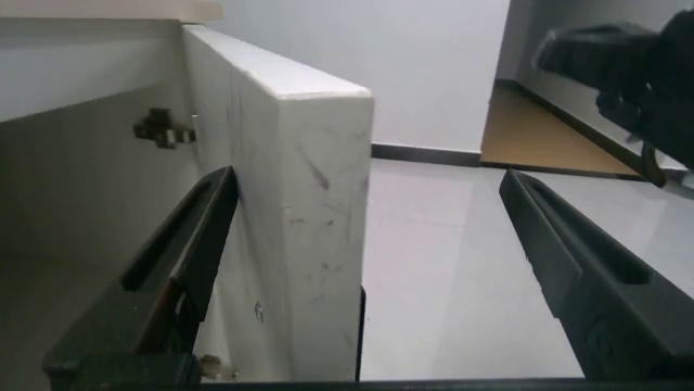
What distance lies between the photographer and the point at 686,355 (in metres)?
0.06
